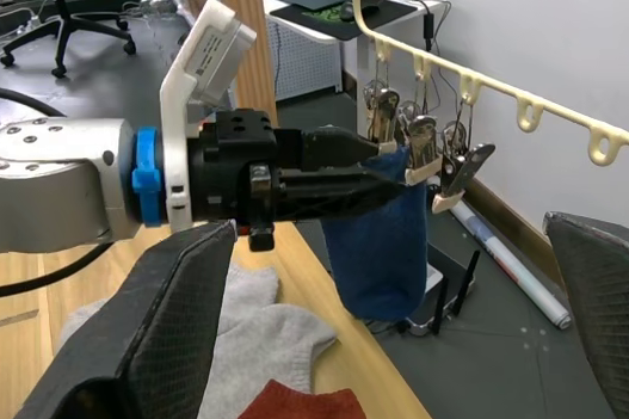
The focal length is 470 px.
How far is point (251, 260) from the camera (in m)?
0.45
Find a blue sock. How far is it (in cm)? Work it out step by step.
Location: (382, 279)
Endpoints: (332, 268), (426, 248)
Size in pixels = sqrt((426 - 332)^2 + (268 - 248)^2) = 96 px
Actual size ≈ 7.5 cm
Distance = focal length * actual size / size in pixels = 470 * 7.5 / 96 = 36.7 cm
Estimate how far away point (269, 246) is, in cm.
23.8
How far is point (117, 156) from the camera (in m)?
0.21
